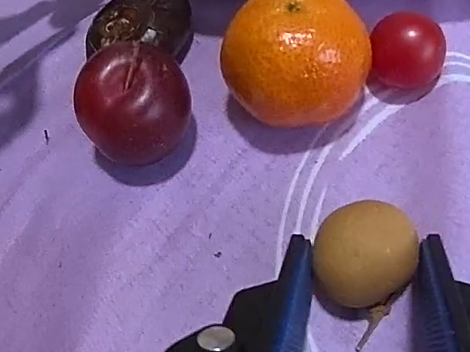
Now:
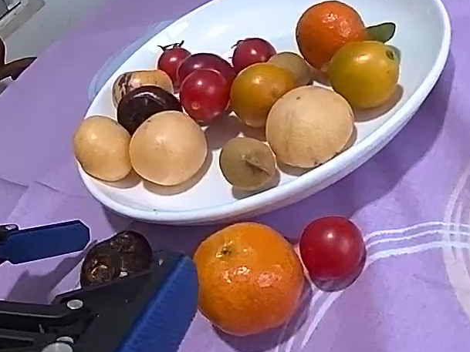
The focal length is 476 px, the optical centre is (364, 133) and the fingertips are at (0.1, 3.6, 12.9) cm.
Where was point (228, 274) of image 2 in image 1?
[289, 34]
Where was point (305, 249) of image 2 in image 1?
[376, 41]
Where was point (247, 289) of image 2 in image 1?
[309, 57]
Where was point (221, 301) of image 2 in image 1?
[270, 64]
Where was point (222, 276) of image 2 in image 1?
[281, 34]
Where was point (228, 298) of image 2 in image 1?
[279, 62]
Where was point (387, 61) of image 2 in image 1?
out of view
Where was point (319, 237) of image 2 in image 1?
[397, 33]
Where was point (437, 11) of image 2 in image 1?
out of view
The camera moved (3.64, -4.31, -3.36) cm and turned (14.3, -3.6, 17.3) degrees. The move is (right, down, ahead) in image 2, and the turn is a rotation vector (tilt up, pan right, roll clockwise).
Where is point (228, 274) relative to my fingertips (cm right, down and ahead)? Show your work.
Same point in image 1: (289, 34)
Lens distortion: too large to triangulate
Estimated depth ≈ 17.0 cm
Right of the camera ≈ -5.1 cm
Down from the camera ≈ 5.4 cm
Offset = (right, down, depth) − fingertips = (-5.1, 5.4, 17.0) − (0.1, 3.6, 12.9) = (-5.2, 1.8, 4.1) cm
Between the fingers? no
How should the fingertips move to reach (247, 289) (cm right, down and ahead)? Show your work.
Same point in image 1: (309, 57)
Lens distortion: too large to triangulate
Estimated depth ≈ 16.9 cm
Right of the camera ≈ -4.4 cm
Down from the camera ≈ 5.9 cm
Offset = (right, down, depth) − fingertips = (-4.4, 5.9, 16.9) − (0.1, 3.6, 12.9) = (-4.5, 2.3, 4.0) cm
Between the fingers? no
